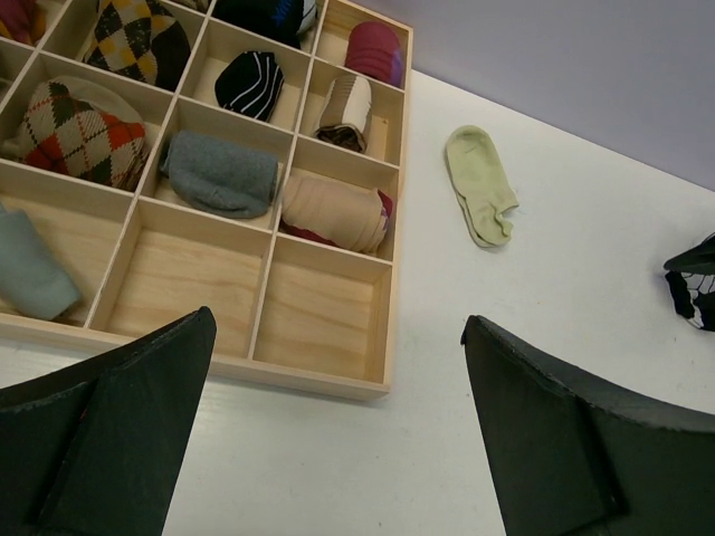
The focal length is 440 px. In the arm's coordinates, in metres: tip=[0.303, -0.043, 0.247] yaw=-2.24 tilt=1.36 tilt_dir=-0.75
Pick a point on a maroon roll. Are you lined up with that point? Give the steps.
Maroon roll: pixel (373, 45)
Where the gripper would land, going straight down: (243, 415)
Error right in the image ~ 0.086 m
Error up in the image ~ 0.396 m
Image right, in the arm's axes = (cos(yaw), sin(yaw)) = (cos(-2.24), sin(-2.24)) = (-0.620, -0.784)
Image up, in the arm's axes = (-sin(yaw), cos(yaw)) = (0.784, -0.620)
Move = error right * image right + error up * image up = 0.086 * (-0.620, -0.784) + 0.396 * (0.784, -0.620) = (0.257, -0.313) m
Target = tip + move = (0.303, -0.043) + (0.257, -0.313) = (0.560, -0.356) m
Length of the move = sqrt(0.257**2 + (-0.313)**2) = 0.405 m
Lined up (within 0.02 m)? 0.405 >= 0.02, so no
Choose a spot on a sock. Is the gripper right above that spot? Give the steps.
Sock: pixel (485, 195)
Where the gripper would land, going straight down: (243, 415)
Error right in the image ~ 0.248 m
Error up in the image ~ 0.261 m
Image right, in the arm's axes = (cos(yaw), sin(yaw)) = (cos(-2.24), sin(-2.24)) = (-0.620, -0.784)
Image up, in the arm's axes = (-sin(yaw), cos(yaw)) = (0.784, -0.620)
Move = error right * image right + error up * image up = 0.248 * (-0.620, -0.784) + 0.261 * (0.784, -0.620) = (0.051, -0.356) m
Target = tip + move = (0.303, -0.043) + (0.051, -0.356) = (0.354, -0.399) m
Length of the move = sqrt(0.051**2 + (-0.356)**2) = 0.360 m
Lined up (within 0.02 m)? 0.360 >= 0.02, so no
